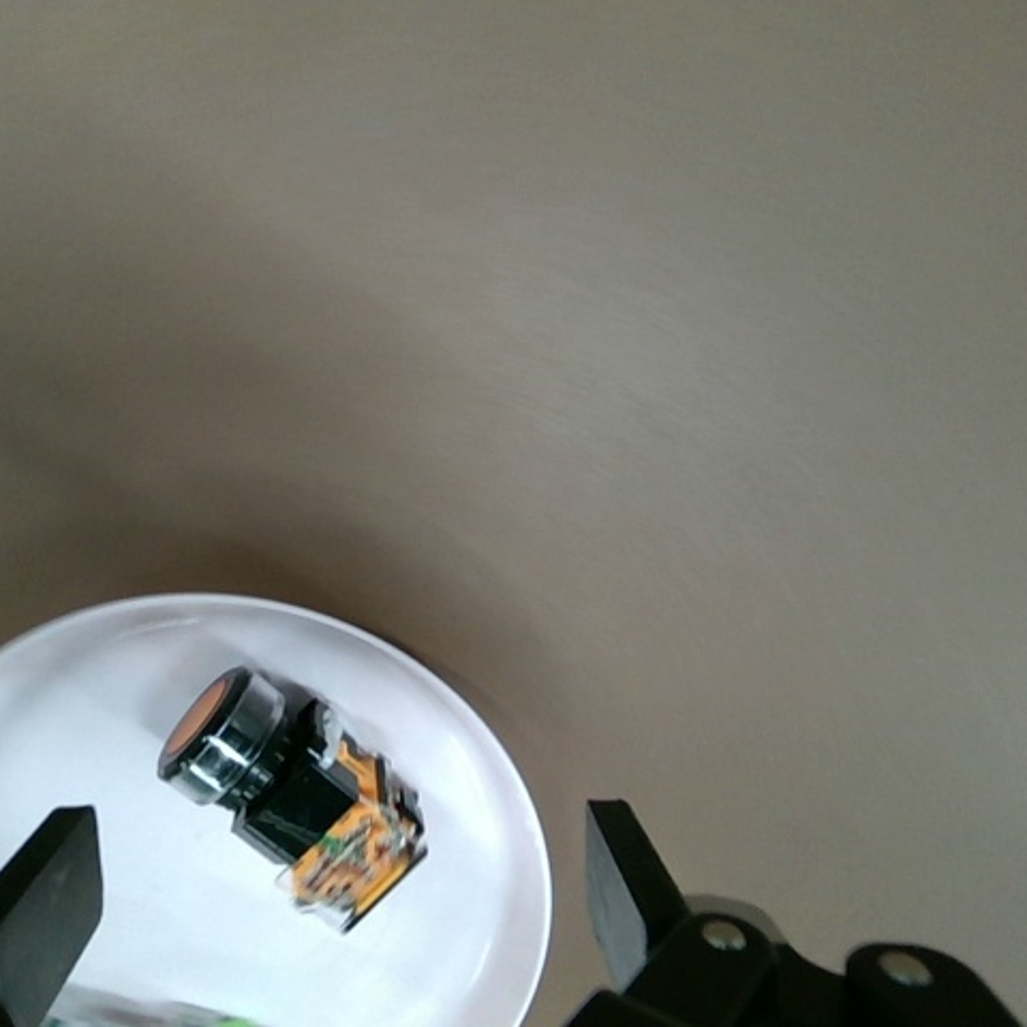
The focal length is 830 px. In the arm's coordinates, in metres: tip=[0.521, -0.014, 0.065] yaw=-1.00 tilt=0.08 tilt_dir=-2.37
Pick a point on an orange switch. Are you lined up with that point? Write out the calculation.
Orange switch: pixel (289, 794)
Spot straight below the gripper: (350, 691)
Gap right in the image: about -0.015 m
Gap up in the image: about -0.016 m
Image right, in the arm's axes = (cos(yaw), sin(yaw)) = (cos(-1.00), sin(-1.00)) = (0.540, -0.841)
Image up, in the arm's axes = (-sin(yaw), cos(yaw)) = (0.841, 0.540)
Move = gap right * image right + gap up * image up = -0.015 * (0.540, -0.841) + (-0.016) * (0.841, 0.540) = (-0.022, 0.004) m
Goal = tip + move = (0.521, -0.014) + (-0.022, 0.004) = (0.499, -0.010) m
Length of the move = sqrt((-0.022)^2 + 0.004^2) = 0.022 m
Lined up (within 0.02 m)? 0.022 >= 0.02, so no
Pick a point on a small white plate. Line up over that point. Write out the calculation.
Small white plate: pixel (9, 794)
Spot straight below the gripper: (350, 691)
Gap right in the image: about -0.096 m
Gap up in the image: about -0.030 m
Image right, in the arm's axes = (cos(yaw), sin(yaw)) = (cos(-1.00), sin(-1.00)) = (0.540, -0.841)
Image up, in the arm's axes = (-sin(yaw), cos(yaw)) = (0.841, 0.540)
Move = gap right * image right + gap up * image up = -0.096 * (0.540, -0.841) + (-0.030) * (0.841, 0.540) = (-0.077, 0.065) m
Goal = tip + move = (0.521, -0.014) + (-0.077, 0.065) = (0.444, 0.051) m
Length of the move = sqrt((-0.077)^2 + 0.065^2) = 0.101 m
Lined up before the move (within 0.02 m)? 0.101 >= 0.02, so no
